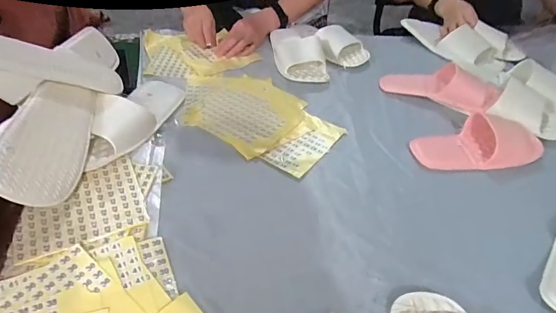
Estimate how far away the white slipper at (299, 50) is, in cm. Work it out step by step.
Edges: (296, 25), (308, 83)
Real size parallel to the image plane: about 13.3 cm
Size in pixels = sqrt((308 - 296)^2 + (83 - 25)^2) = 59 px
Focal length: about 400 px
Depth = focal length * real size / size in pixels = 400 * 13.3 / 59 = 90.2 cm
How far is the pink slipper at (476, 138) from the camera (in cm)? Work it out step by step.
Edges: (409, 146), (542, 143)
Real size parallel to the image plane: about 22.8 cm
Size in pixels = sqrt((542 - 409)^2 + (146 - 143)^2) = 133 px
Depth = focal length * real size / size in pixels = 400 * 22.8 / 133 = 68.6 cm
